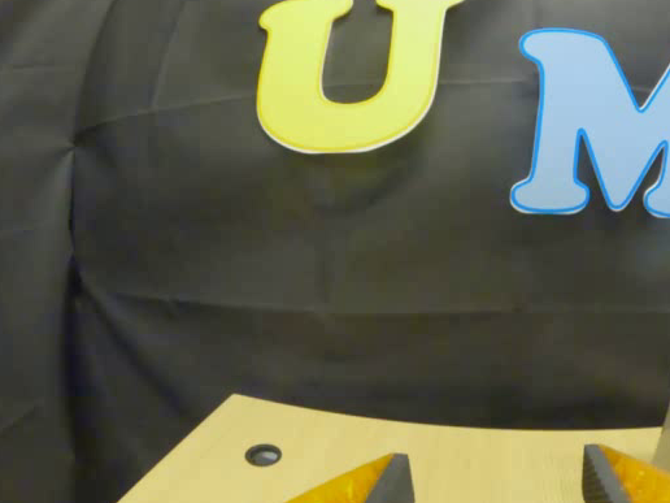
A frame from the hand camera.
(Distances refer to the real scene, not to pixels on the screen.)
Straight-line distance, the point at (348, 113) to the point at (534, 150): 0.296 m.
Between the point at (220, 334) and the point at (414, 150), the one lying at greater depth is the point at (220, 334).
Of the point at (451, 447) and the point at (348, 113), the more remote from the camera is the point at (348, 113).
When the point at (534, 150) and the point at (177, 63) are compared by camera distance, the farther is the point at (177, 63).
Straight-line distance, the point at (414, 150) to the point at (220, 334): 0.507 m.
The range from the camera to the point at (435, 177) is 0.607 m.
